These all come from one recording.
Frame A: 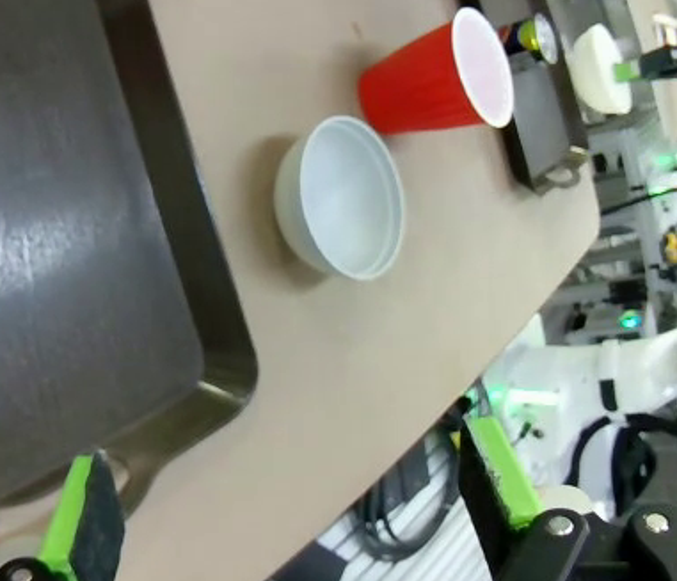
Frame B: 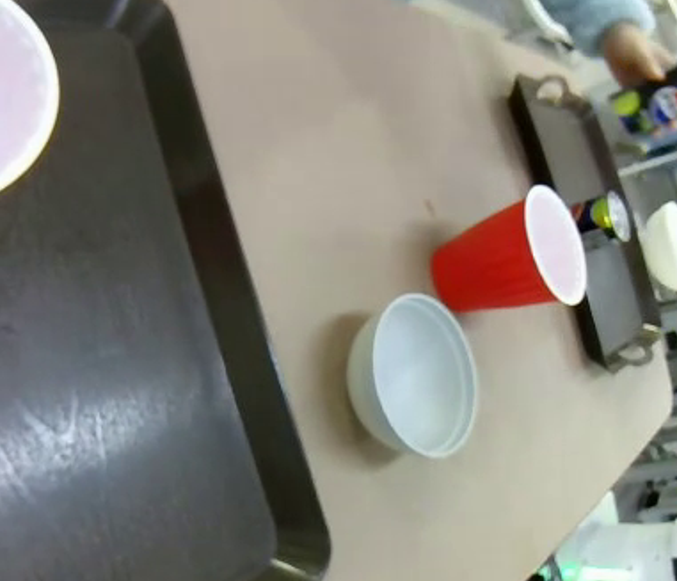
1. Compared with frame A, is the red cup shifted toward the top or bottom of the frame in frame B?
bottom
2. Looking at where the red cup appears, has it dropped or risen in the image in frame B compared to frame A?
dropped
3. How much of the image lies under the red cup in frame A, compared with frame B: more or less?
more
